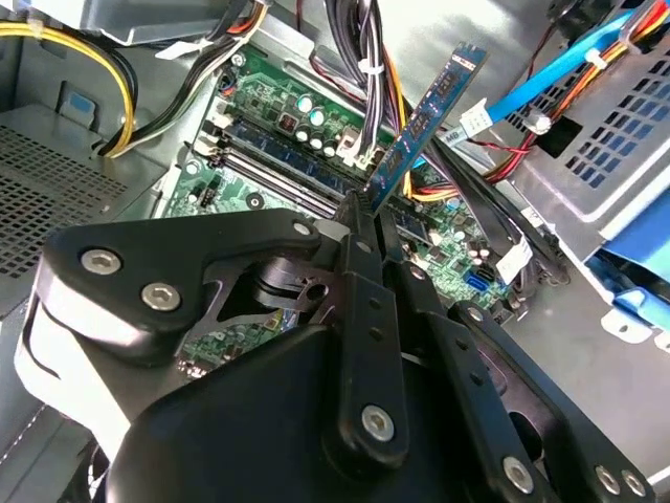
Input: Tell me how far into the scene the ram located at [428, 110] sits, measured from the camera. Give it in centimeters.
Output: 14.7 cm
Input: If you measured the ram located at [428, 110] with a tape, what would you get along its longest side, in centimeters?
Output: 6.5 cm
